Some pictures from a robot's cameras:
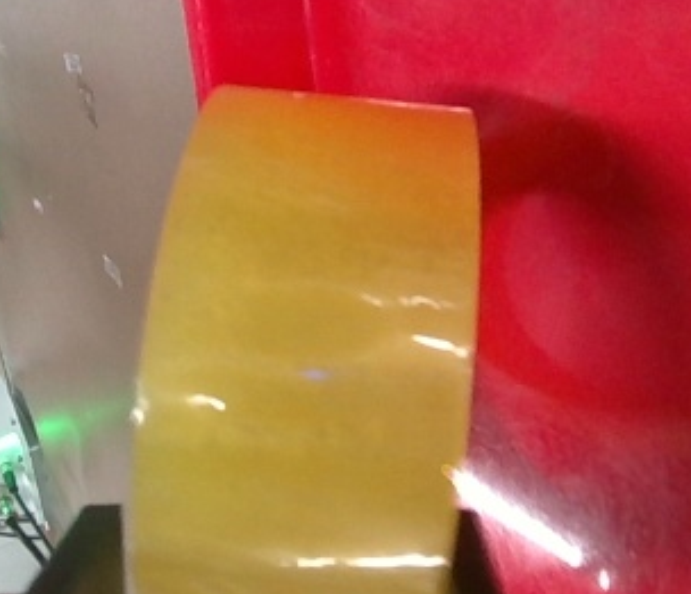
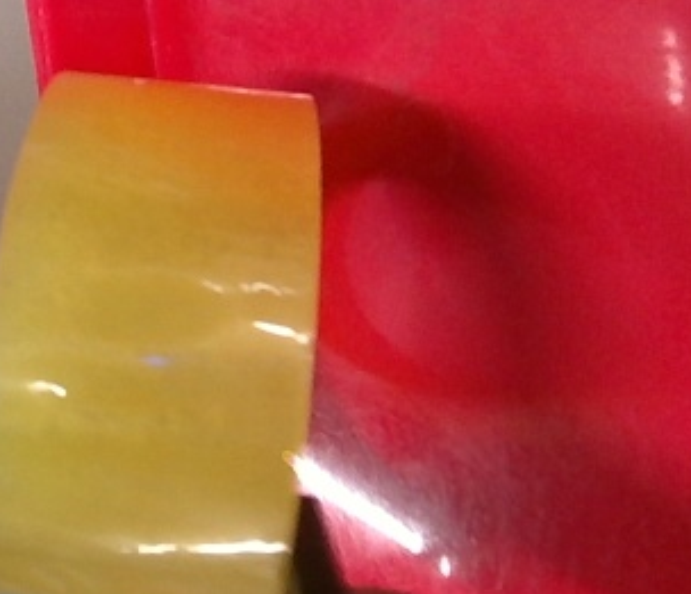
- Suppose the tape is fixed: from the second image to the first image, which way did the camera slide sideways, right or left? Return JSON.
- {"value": "left"}
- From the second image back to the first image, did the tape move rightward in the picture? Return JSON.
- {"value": "yes"}
